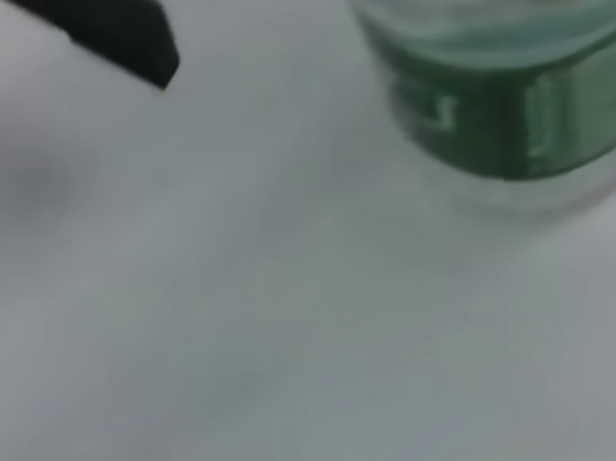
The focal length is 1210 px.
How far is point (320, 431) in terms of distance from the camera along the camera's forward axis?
0.865ft

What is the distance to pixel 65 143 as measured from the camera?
11.86 inches

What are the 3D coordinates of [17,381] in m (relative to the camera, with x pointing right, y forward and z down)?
(-0.067, 0.282, 0.035)

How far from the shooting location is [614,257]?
0.264m

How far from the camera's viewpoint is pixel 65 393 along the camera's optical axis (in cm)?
27.9

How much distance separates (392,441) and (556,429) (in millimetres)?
35

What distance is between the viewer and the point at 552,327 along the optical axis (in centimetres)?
26.1

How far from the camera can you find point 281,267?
0.278 metres

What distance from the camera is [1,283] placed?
292mm

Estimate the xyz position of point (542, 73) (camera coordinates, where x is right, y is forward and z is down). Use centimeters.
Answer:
(3.8, 19.9, -2.6)

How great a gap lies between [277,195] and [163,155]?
3.1 cm

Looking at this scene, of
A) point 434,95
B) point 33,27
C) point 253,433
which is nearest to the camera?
point 434,95

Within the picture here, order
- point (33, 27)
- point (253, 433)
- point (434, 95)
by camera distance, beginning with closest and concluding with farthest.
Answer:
point (434, 95), point (253, 433), point (33, 27)

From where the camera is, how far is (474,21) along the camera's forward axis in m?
0.186

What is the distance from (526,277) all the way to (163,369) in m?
0.084

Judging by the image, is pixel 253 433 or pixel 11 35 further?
pixel 11 35

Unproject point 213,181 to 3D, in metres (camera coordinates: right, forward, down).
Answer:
(-0.022, 0.289, -0.012)

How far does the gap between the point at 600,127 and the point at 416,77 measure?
4.0 centimetres

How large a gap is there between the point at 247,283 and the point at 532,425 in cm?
7.2

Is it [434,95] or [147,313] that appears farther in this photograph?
[147,313]

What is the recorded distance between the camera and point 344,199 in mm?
281

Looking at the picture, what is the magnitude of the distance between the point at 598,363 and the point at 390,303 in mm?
47
